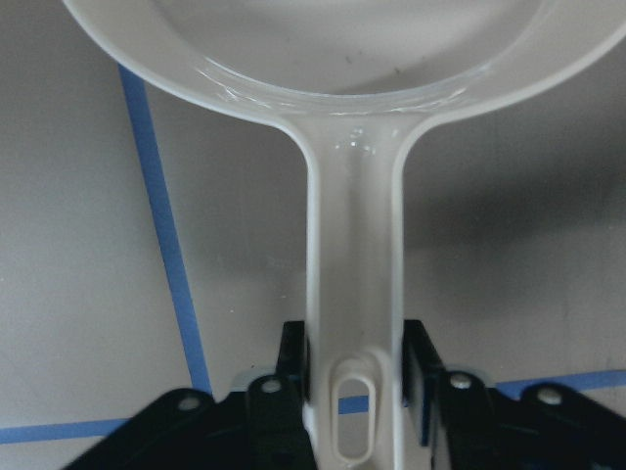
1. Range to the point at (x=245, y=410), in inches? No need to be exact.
4 inches
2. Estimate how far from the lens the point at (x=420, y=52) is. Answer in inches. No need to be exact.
8 inches
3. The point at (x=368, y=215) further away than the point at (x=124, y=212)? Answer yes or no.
no
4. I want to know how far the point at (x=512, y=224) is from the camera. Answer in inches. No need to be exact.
9 inches
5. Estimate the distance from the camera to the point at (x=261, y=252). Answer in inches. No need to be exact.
9 inches
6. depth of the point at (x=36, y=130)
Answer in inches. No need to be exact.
8 inches
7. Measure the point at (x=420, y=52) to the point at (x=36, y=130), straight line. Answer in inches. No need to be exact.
7 inches
